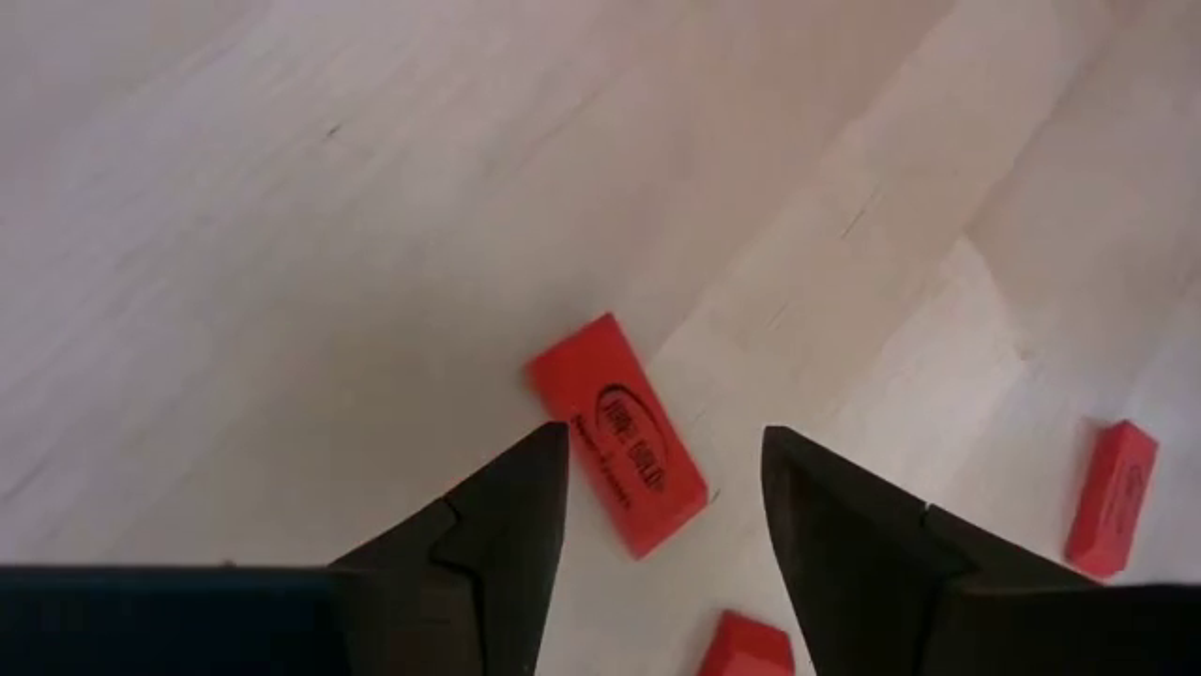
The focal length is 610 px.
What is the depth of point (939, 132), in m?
0.17
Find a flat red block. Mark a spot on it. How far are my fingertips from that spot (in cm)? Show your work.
Where the fingertips would meet: at (662, 450), depth ≈ 11.0 cm
Flat red block: at (616, 432), depth ≈ 11.9 cm
Forward = object depth - fingertip depth = 11.9 - 11.0 = 0.9 cm
Right of the fingertips ≈ -0.8 cm
Down from the fingertips ≈ -0.2 cm
Straight-line distance = √(forward² + right² + down²) = √(0.9² + (-0.8)² + (-0.2)²) = 1.2 cm
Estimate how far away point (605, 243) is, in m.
0.12
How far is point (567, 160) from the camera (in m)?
0.12
